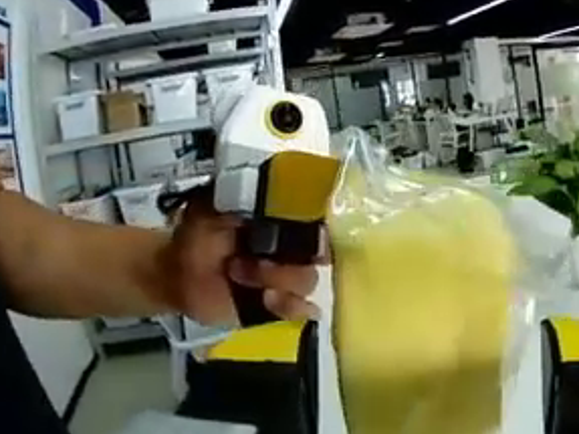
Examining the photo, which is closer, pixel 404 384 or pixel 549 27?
pixel 404 384

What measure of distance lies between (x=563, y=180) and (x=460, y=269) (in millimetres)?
717

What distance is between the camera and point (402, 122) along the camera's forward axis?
5.80m

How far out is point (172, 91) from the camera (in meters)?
2.19

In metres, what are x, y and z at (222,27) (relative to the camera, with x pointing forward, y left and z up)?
(2.331, 0.448, 1.074)

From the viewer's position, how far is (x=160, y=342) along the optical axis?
257.1 cm

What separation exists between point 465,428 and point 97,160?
342.7 cm

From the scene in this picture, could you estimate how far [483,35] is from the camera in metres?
5.11

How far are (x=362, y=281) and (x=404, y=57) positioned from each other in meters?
6.20

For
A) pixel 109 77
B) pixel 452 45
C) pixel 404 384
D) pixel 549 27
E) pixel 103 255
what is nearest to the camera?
pixel 404 384

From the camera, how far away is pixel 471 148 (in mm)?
5361

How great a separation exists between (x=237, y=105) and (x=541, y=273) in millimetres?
820

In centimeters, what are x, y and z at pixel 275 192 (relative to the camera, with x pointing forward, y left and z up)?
(17.0, 0.6, 0.9)

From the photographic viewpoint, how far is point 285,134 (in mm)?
261

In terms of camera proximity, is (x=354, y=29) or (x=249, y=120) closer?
(x=249, y=120)

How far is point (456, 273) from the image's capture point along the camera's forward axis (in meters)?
0.07

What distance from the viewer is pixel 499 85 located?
5.12 meters

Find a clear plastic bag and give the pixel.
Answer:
[422,338]
